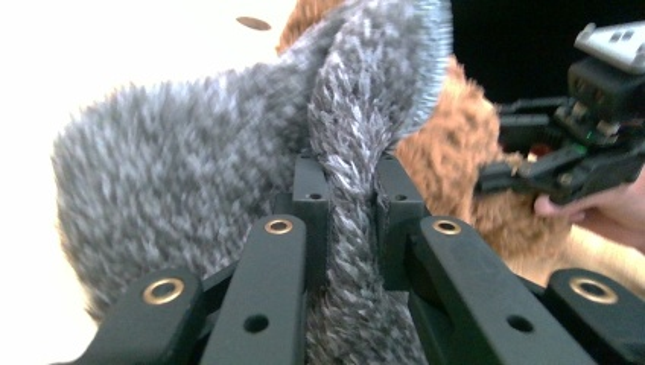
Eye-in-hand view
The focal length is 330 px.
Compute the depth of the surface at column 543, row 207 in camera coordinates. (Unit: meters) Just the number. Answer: 0.234
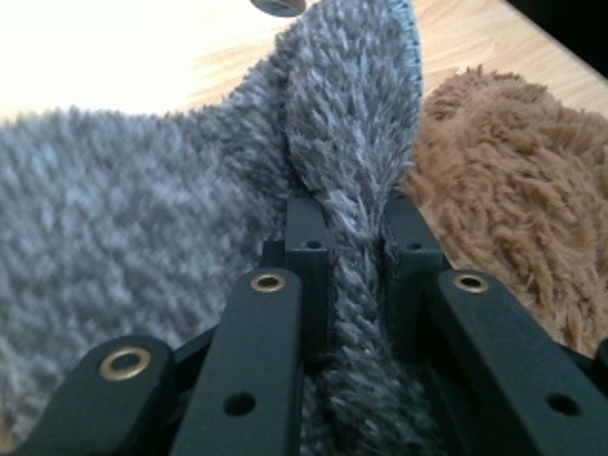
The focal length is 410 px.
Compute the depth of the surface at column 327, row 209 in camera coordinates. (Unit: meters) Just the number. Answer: 0.098
